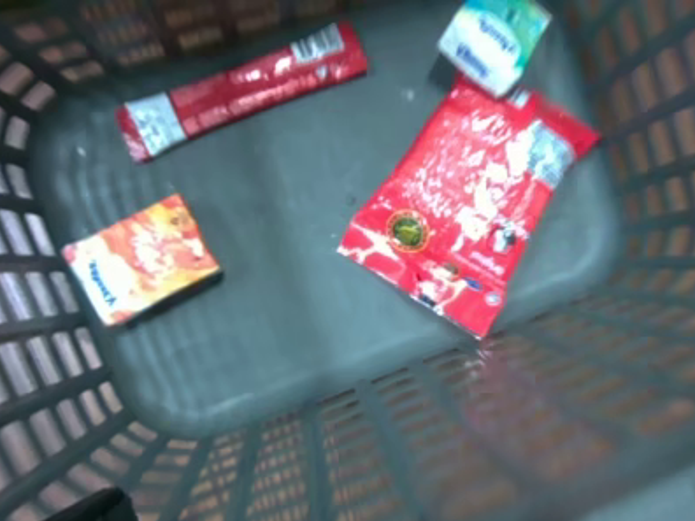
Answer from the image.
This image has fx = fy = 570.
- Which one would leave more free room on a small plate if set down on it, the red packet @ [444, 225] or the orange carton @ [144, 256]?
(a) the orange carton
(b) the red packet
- (a)
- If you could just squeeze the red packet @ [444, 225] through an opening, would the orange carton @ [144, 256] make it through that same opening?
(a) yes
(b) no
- (a)
